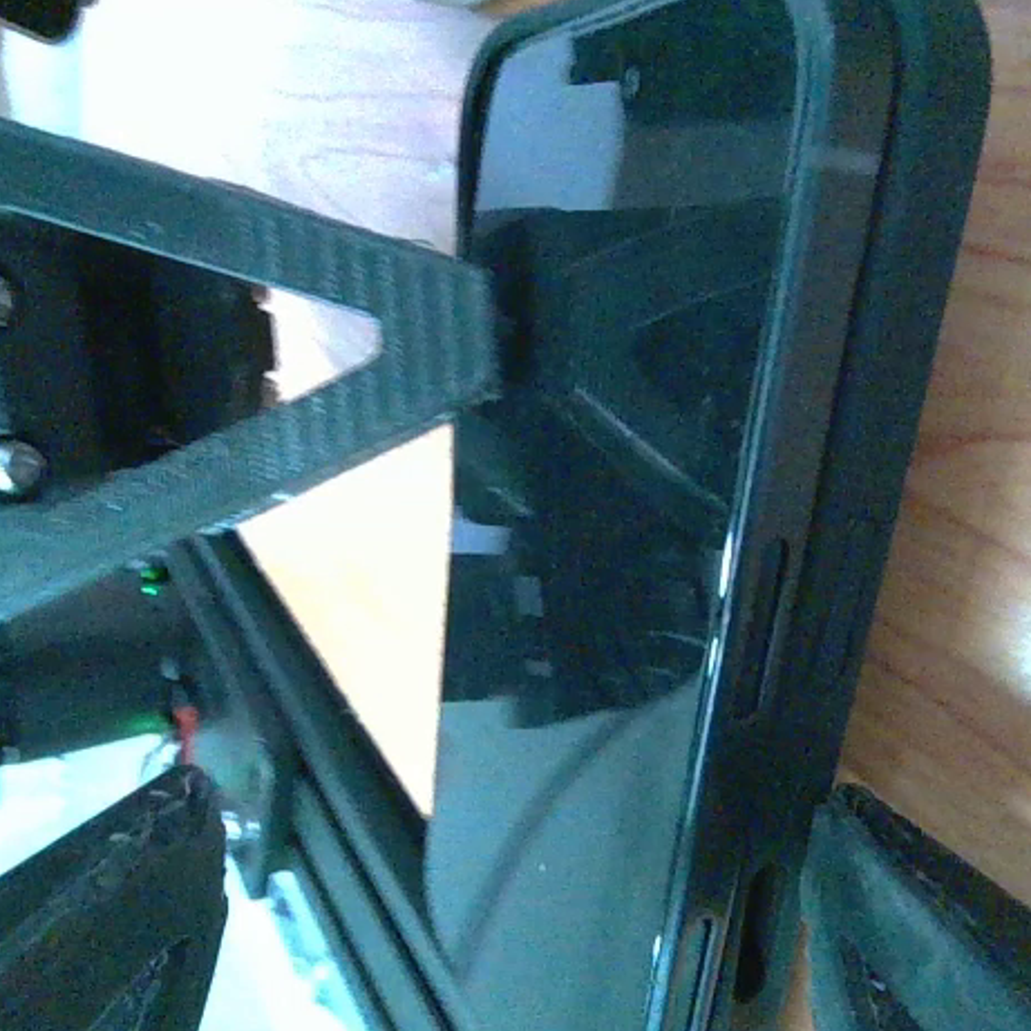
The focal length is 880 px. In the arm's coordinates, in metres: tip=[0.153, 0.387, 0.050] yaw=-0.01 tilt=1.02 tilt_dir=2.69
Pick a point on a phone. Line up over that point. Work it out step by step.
Phone: pixel (620, 426)
Where the gripper would land: (630, 774)
Gap right in the picture ≈ -0.001 m
Gap up in the picture ≈ 0.041 m
Picture right, in the arm's axes = (cos(yaw), sin(yaw)) = (cos(-0.01), sin(-0.01)) = (1.000, -0.010)
Picture up, in the arm's axes = (-sin(yaw), cos(yaw)) = (0.010, 1.000)
Move = gap right × picture right + gap up × picture up = -0.001 × (1.000, -0.010) + 0.041 × (0.010, 1.000) = (-0.001, 0.041) m
New position = tip + move = (0.153, 0.387) + (-0.001, 0.041) = (0.152, 0.428) m
Distance to move = √((-0.001)² + 0.041²) = 0.041 m
Already lined up (within 0.02 m)? 0.041 ≥ 0.02, so no
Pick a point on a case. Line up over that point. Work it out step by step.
Case: pixel (900, 314)
Where the gripper would land: (630, 774)
Gap right in the picture ≈ 0.027 m
Gap up in the picture ≈ 0.051 m
Picture right, in the arm's axes = (cos(yaw), sin(yaw)) = (cos(-0.01), sin(-0.01)) = (1.000, -0.010)
Picture up, in the arm's axes = (-sin(yaw), cos(yaw)) = (0.010, 1.000)
Move = gap right × picture right + gap up × picture up = 0.027 × (1.000, -0.010) + 0.051 × (0.010, 1.000) = (0.028, 0.051) m
New position = tip + move = (0.153, 0.387) + (0.028, 0.051) = (0.181, 0.438) m
Distance to move = √(0.028² + 0.051²) = 0.058 m
Already lined up (within 0.02 m)? 0.058 ≥ 0.02, so no
